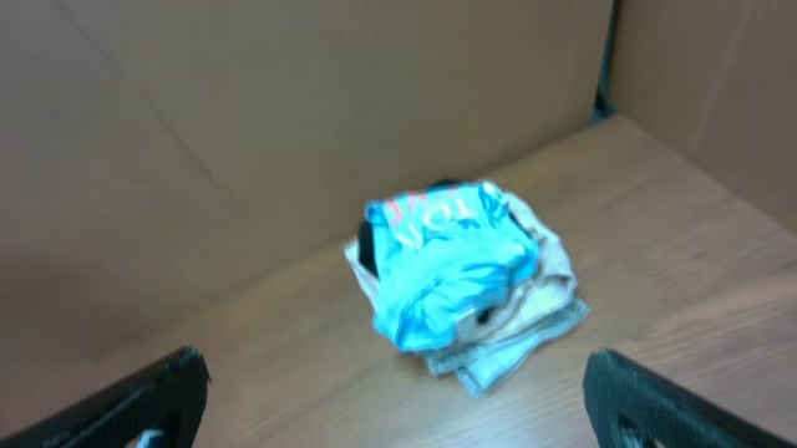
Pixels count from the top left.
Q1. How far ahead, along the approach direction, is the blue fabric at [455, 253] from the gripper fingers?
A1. Around 0.363m.

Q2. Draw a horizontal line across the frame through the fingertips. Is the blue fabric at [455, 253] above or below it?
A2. Above.

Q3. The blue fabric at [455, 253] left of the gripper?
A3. No.

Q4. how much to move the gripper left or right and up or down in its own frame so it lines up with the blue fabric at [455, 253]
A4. 0.071m to the right; 0.169m down.

